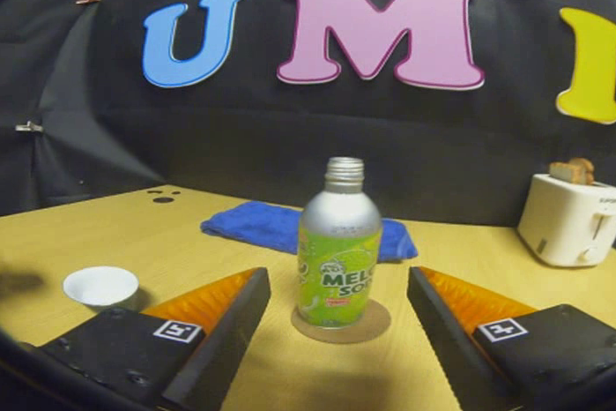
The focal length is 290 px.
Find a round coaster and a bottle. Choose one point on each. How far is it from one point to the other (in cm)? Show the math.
Round coaster: at (374, 324), depth: about 23.9 cm
Bottle: at (342, 224), depth: about 20.1 cm
Difference in the image plane: about 11.7 cm
Depth difference = 23.9 - 20.1 = 3.8 cm
Total distance = sqrt(difference in the image plane^2 + depth difference^2) = sqrt(11.7^2 + 3.8^2) = 12.3 cm
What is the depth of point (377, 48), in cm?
47.8
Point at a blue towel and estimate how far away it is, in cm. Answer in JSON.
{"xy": [256, 222], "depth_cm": 45.8}
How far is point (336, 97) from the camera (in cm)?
53.5
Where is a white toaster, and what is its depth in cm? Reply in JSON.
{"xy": [573, 213], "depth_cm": 30.9}
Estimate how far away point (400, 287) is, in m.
0.311
